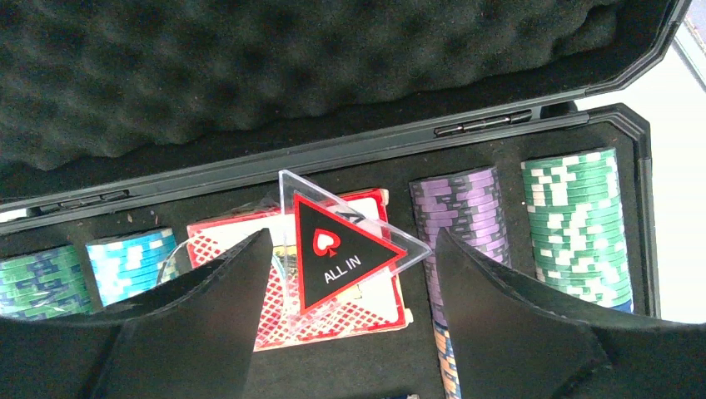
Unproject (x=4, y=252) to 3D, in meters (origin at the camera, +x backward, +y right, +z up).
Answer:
(-0.177, -0.175, -0.026)

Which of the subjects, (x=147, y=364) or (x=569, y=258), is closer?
(x=147, y=364)

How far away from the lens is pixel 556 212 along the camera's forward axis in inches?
5.98

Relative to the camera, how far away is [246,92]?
0.154 m

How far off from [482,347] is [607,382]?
44 millimetres

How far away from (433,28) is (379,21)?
23mm

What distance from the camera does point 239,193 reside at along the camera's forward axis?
0.549 feet

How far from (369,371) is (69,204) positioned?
0.540ft

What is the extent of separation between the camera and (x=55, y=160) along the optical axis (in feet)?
0.547

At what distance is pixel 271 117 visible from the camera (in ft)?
0.533

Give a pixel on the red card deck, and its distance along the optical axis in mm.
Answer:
(333, 320), 165 mm

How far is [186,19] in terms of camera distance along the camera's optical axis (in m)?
0.136

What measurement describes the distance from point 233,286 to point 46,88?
126 millimetres

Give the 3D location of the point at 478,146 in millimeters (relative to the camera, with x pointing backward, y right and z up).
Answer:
(-161, 55, 24)

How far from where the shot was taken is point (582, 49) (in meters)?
0.155

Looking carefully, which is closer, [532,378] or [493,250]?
[532,378]

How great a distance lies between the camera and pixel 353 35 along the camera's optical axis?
145 millimetres
